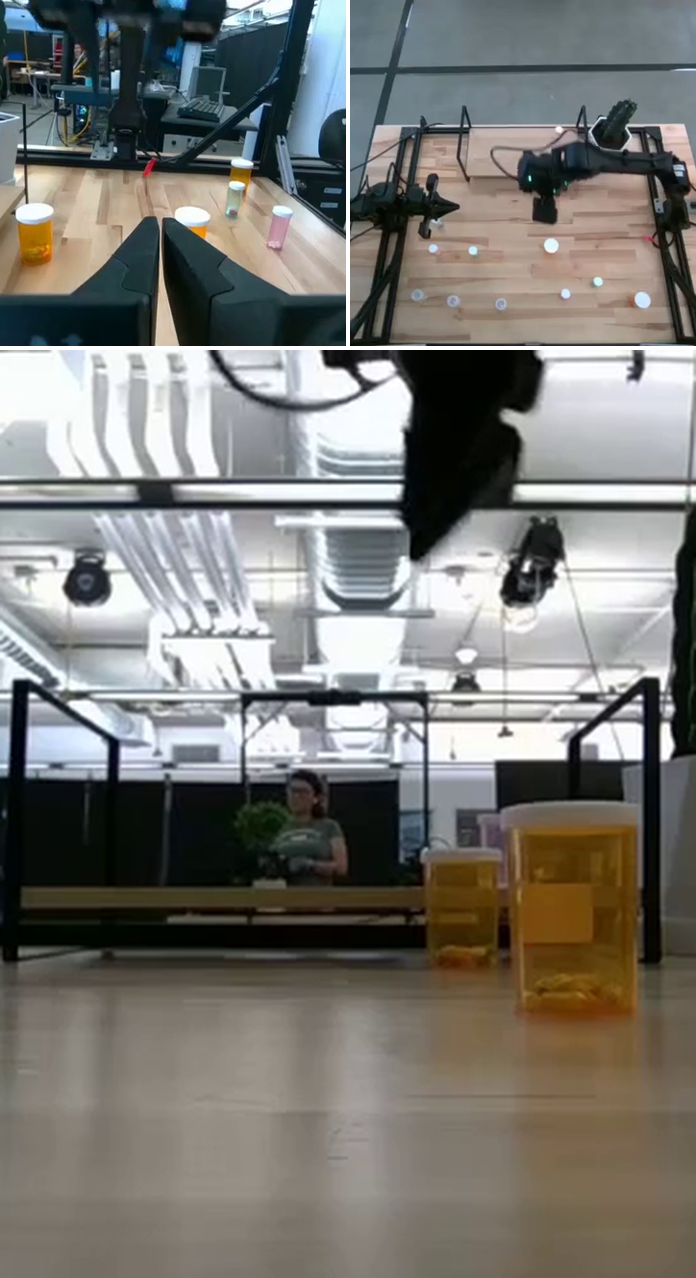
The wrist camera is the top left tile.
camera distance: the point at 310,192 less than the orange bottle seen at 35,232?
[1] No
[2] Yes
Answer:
[1]
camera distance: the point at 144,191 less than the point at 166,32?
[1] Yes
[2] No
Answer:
[2]
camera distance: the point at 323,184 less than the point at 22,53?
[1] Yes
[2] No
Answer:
[1]
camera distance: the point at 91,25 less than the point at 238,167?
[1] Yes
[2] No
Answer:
[1]
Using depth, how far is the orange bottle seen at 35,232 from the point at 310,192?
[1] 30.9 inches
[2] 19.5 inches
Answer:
[1]
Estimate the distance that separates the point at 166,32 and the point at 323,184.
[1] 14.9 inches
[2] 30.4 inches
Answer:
[2]
